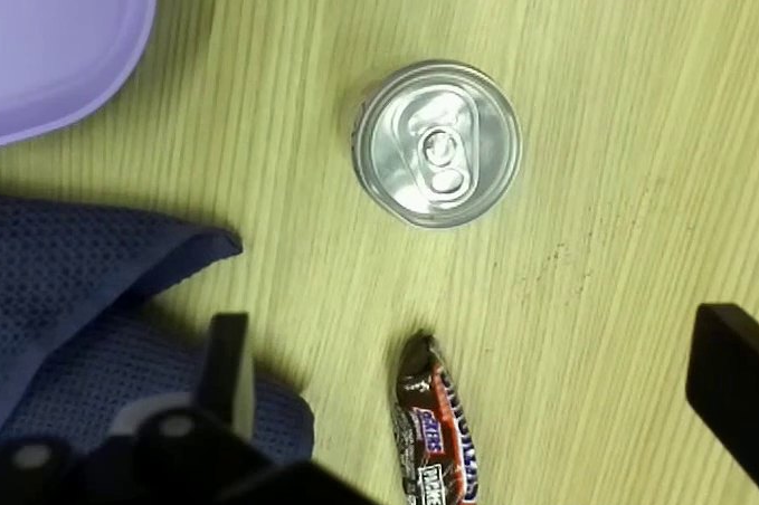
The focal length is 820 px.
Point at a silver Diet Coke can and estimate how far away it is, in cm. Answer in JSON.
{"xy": [437, 127], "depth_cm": 25.7}
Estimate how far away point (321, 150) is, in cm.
36.5
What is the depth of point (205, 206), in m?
0.371
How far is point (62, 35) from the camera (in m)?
0.351
